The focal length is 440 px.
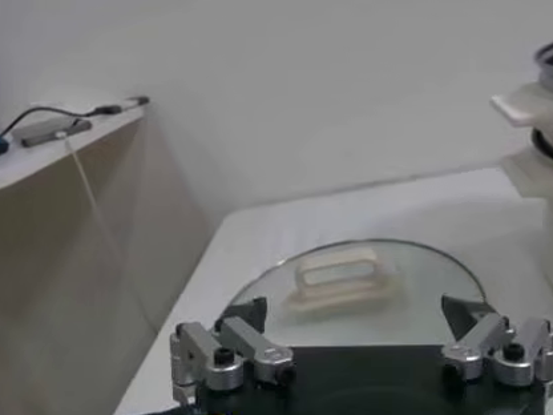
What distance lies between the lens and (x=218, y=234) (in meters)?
0.718

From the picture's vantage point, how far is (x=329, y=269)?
441mm

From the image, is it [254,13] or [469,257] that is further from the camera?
[254,13]

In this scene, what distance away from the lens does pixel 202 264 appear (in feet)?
2.102

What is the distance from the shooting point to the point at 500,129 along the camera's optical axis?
0.673 meters

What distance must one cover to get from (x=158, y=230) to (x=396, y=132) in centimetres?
47.3

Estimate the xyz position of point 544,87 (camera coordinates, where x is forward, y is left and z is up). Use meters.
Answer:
(0.323, -0.215, 0.096)

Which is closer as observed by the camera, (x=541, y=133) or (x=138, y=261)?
(x=541, y=133)

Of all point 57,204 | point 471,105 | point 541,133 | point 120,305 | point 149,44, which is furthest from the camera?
point 120,305

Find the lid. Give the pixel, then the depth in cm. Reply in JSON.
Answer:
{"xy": [342, 286], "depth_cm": 43.3}

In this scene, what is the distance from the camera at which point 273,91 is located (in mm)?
714

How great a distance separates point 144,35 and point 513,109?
1.939 feet

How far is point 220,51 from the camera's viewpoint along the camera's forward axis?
704 millimetres

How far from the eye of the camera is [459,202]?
0.609 metres

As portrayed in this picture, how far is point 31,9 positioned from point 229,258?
508mm

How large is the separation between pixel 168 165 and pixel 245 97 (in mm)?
188

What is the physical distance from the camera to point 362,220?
2.087ft

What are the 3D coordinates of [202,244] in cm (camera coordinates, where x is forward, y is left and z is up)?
(84.7, 13.5, -6.9)
